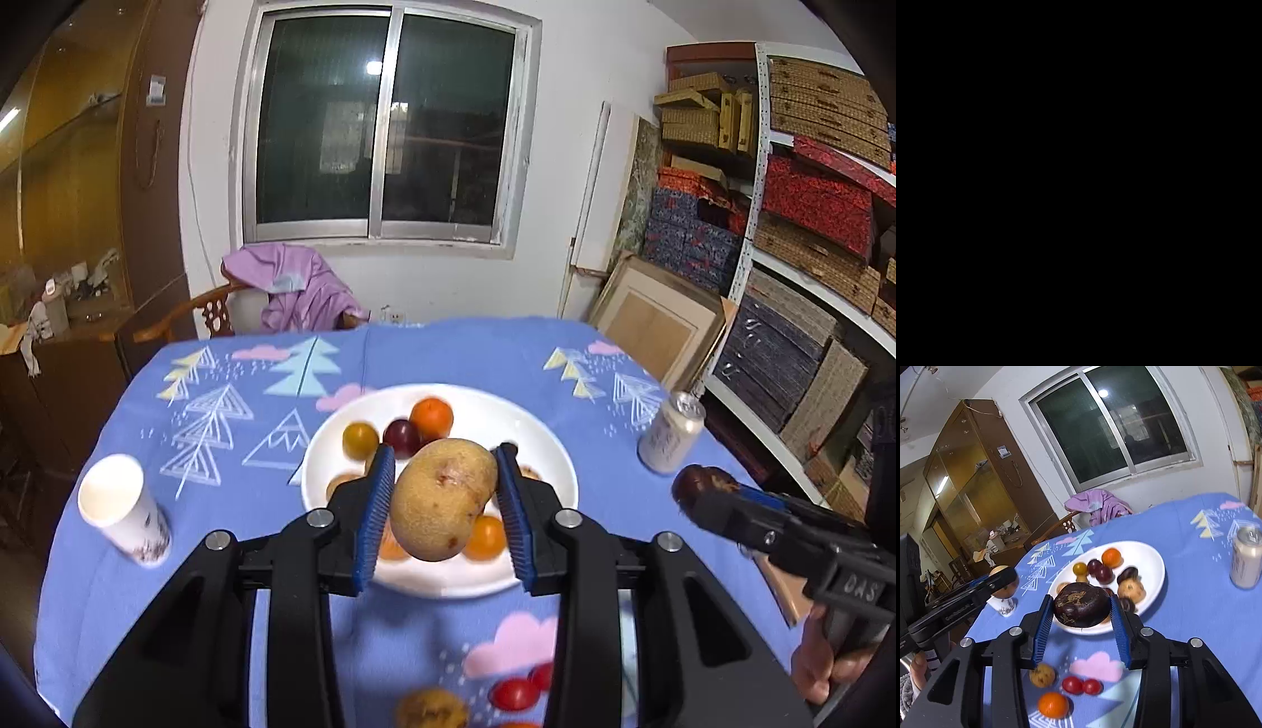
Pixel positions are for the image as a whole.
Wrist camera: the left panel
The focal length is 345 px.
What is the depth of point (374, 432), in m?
0.335
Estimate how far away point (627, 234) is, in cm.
141.4
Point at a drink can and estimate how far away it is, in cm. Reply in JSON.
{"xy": [668, 439], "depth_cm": 33.5}
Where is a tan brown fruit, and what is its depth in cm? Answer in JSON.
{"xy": [443, 498], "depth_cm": 9.5}
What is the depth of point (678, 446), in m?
0.331
